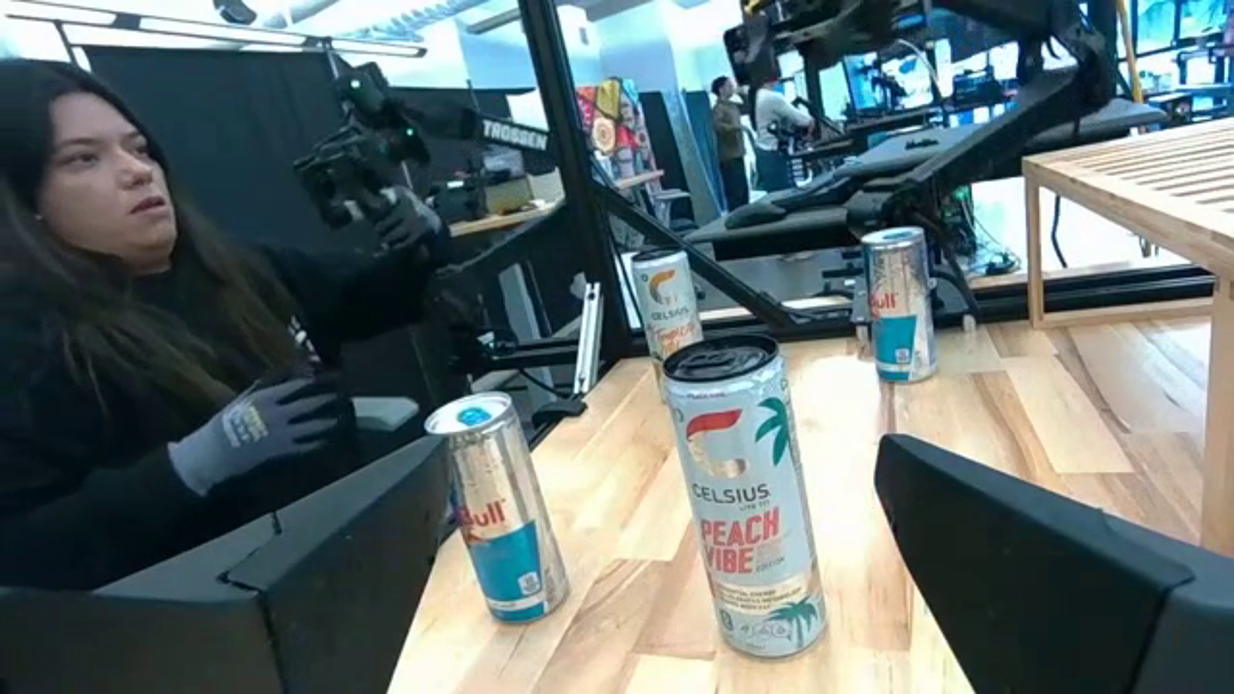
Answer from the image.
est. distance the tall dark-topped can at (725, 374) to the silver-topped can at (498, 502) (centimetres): 16
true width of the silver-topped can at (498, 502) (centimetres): 5
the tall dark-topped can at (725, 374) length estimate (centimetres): 16
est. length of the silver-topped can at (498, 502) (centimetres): 14
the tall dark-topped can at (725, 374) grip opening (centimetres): 5
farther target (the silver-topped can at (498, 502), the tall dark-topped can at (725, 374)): silver-topped can
